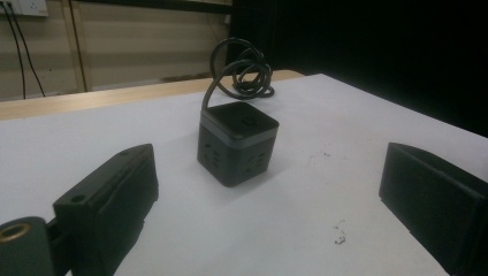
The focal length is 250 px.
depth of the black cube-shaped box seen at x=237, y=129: 22 centimeters
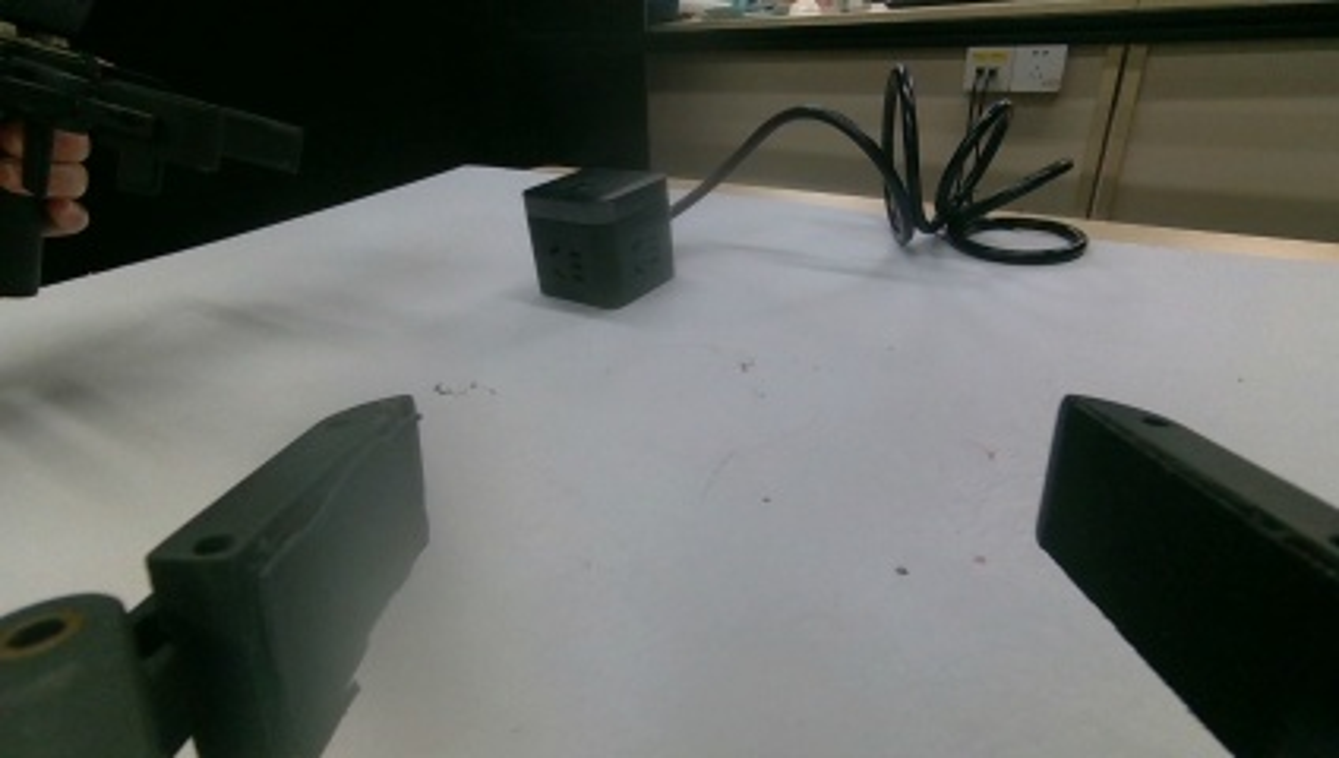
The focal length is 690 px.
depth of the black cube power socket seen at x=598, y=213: 33 centimeters
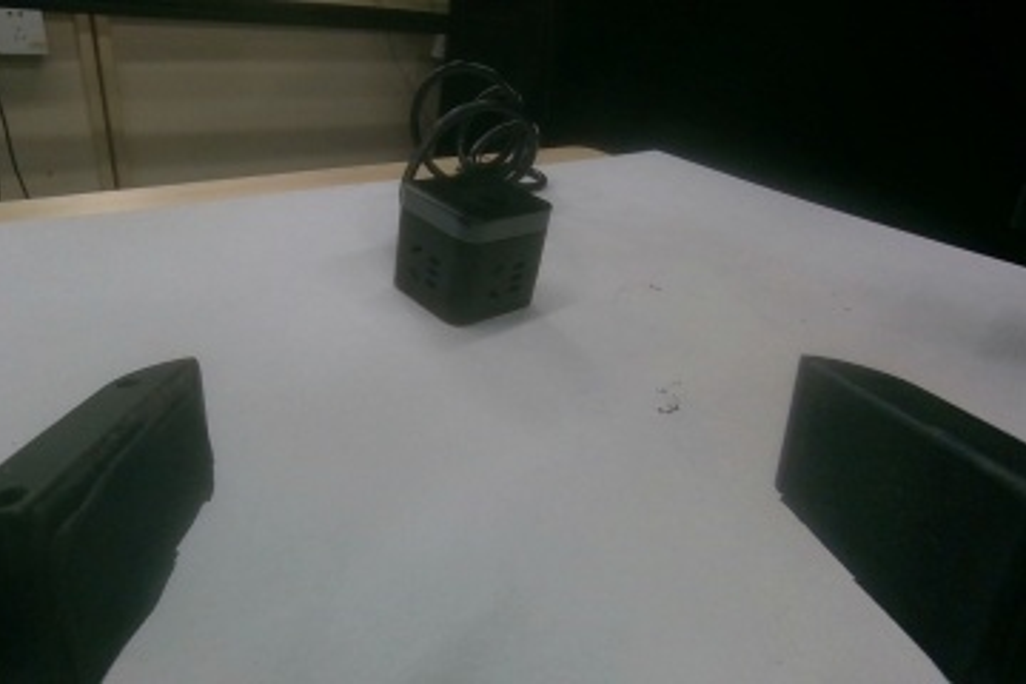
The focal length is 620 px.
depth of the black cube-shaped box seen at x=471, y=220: 28 centimeters
